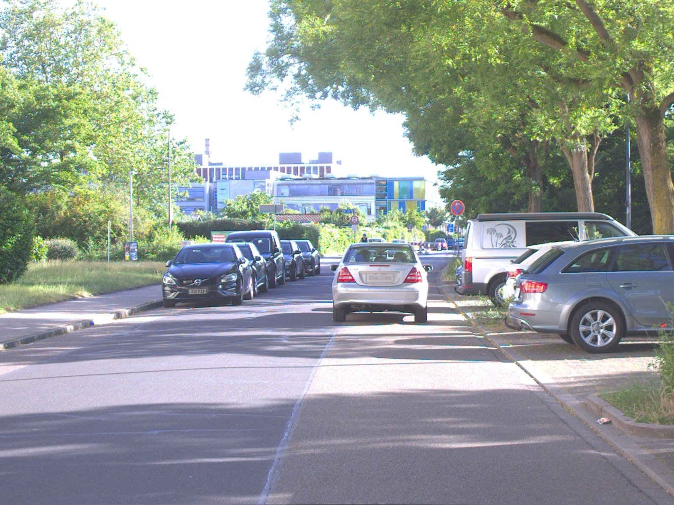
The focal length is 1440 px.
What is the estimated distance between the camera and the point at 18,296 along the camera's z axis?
97.3 ft

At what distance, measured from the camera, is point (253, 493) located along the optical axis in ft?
27.6

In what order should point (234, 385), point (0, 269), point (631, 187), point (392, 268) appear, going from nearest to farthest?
point (234, 385), point (392, 268), point (0, 269), point (631, 187)

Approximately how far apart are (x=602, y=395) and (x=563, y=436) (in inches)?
114

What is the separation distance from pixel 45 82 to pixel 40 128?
9.78ft

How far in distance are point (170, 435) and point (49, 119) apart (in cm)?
6713

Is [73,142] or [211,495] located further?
[73,142]

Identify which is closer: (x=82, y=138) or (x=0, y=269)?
(x=0, y=269)

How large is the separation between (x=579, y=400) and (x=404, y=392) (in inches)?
64.8

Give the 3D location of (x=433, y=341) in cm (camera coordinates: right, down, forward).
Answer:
(140, 128, 2096)

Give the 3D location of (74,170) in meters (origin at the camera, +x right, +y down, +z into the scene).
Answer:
(-13.89, -4.32, 76.58)

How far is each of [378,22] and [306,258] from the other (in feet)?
77.1

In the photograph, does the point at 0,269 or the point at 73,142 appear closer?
the point at 0,269

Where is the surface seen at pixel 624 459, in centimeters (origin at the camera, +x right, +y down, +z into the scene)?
(198, 141, 992)

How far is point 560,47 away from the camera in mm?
25399

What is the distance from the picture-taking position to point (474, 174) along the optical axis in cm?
6450

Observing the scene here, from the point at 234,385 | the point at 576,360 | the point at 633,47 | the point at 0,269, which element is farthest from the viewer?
the point at 0,269

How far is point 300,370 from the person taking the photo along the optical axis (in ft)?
52.7

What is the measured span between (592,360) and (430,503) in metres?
9.84

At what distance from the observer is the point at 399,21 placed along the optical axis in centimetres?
2689

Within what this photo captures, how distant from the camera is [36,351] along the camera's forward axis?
63.6 feet

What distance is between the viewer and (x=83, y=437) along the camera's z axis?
10562 millimetres

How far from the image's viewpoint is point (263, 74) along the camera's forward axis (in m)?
34.4
